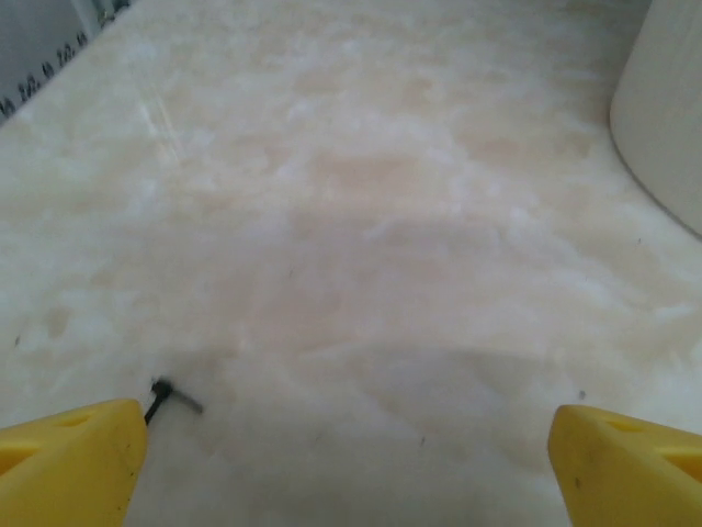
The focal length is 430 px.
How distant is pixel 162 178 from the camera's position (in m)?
0.217

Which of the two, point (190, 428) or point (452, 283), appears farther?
point (452, 283)

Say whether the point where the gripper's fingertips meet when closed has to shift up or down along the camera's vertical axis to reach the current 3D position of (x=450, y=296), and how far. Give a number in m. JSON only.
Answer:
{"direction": "up", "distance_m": 0.023}

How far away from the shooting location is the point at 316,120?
24.5cm

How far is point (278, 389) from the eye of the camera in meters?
0.146

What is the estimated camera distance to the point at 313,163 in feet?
0.725

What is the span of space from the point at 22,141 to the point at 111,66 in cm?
8.7

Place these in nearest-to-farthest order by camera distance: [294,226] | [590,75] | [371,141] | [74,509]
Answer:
[74,509] < [294,226] < [371,141] < [590,75]

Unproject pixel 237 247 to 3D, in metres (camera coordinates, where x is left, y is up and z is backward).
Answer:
(0.046, 0.008, -0.187)

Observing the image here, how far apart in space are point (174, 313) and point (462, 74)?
0.225 m

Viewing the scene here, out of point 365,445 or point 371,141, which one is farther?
point 371,141

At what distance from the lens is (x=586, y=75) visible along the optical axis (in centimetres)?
26.7

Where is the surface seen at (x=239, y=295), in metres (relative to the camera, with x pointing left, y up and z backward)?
(0.041, -0.011, -0.171)

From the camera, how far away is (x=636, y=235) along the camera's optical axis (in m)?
0.184

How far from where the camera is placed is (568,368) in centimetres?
14.8

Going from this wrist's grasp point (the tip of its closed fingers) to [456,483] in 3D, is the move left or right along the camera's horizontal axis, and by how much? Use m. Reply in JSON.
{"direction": "right", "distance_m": 0.033}

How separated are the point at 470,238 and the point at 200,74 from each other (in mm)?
212

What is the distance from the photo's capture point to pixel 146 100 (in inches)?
10.39

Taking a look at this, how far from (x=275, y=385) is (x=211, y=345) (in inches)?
1.17

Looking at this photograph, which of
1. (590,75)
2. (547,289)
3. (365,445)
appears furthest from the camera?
(590,75)

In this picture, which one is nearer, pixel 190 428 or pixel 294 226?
pixel 190 428

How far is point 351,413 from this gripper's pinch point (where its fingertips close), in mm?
49

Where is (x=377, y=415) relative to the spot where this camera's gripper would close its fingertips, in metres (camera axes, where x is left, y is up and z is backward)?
(-0.010, -0.014, -0.046)

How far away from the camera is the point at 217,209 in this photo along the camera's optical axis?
202 millimetres

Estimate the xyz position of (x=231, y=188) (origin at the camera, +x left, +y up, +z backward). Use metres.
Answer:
(0.054, 0.038, -0.211)

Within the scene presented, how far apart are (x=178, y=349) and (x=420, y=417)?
89 mm

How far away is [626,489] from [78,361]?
0.166 m
